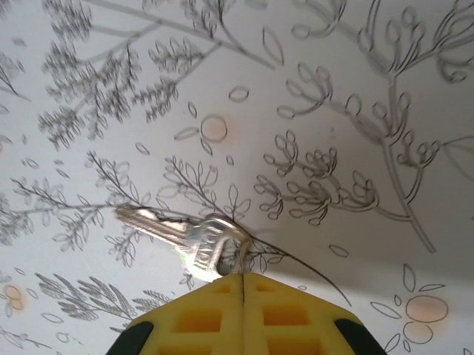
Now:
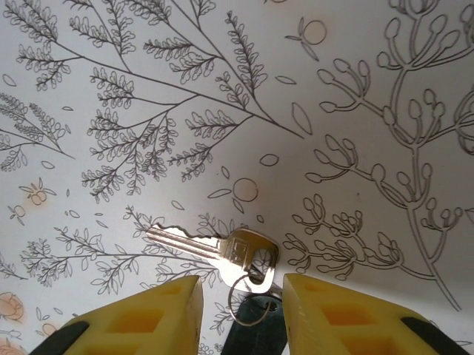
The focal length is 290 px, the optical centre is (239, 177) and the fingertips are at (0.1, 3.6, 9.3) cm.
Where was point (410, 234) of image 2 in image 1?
[386, 172]
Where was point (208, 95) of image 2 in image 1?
[172, 22]
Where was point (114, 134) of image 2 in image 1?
[72, 70]
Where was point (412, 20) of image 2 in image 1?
out of view
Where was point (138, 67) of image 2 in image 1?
out of view
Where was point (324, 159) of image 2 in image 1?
[297, 91]
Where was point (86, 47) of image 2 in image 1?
out of view
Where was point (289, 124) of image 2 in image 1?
[259, 53]
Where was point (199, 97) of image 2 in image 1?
[163, 24]
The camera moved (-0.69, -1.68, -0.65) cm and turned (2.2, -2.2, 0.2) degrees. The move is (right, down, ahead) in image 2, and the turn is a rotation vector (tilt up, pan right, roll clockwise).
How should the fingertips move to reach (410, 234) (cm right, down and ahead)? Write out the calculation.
Same point in image 1: (386, 172)
Lens distortion: small
Corrected for the turn = (386, 172) rotated by (-2.2, 2.2, -0.2) degrees = (400, 183)
Parallax in y = 183 - 234 = -51 px
Pixels from centre = 183 - 177 = 6 px
Depth = (focal length × move down - pixels from centre × move ahead) / parallax = (290 × (-1.68) - 6 × (-0.65)) / (-51) = (-487.2 - (-3.9)) / (-51) = -483.3 / (-51) = 9.5 cm
Right of the camera = (x - centre x) × depth / focal length = (410 - 239) × 9.5 / 290 = 5.6 cm
Down from the camera = (y - centre y) × depth / focal length = (234 - 177) × 9.5 / 290 = 1.9 cm
From the fingertips = (right, down, depth) - fingertips = (5.6, 1.9, 9.5) - (0.1, 3.6, 9.3) = (5.5, -1.7, 0.2) cm
Between the fingers? no
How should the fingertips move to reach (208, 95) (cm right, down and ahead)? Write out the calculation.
Same point in image 1: (172, 22)
Lens distortion: small
Corrected for the turn = (172, 22) rotated by (-2.2, 2.2, -0.2) degrees = (184, 37)
Parallax in y = 37 - 95 = -58 px
Pixels from centre = 37 - 177 = -140 px
Depth = (focal length × move down - pixels from centre × move ahead) / parallax = (290 × (-1.68) - (-140) × (-0.65)) / (-58) = (-487.2 - 91) / (-58) = -578.2 / (-58) = 10.0 cm
Right of the camera = (x - centre x) × depth / focal length = (208 - 239) × 10.0 / 290 = -1.1 cm
Down from the camera = (y - centre y) × depth / focal length = (95 - 177) × 10.0 / 290 = -2.8 cm
From the fingertips = (right, down, depth) - fingertips = (-1.1, -2.8, 10.0) - (0.1, 3.6, 9.3) = (-1.2, -6.4, 0.7) cm
Between the fingers? no
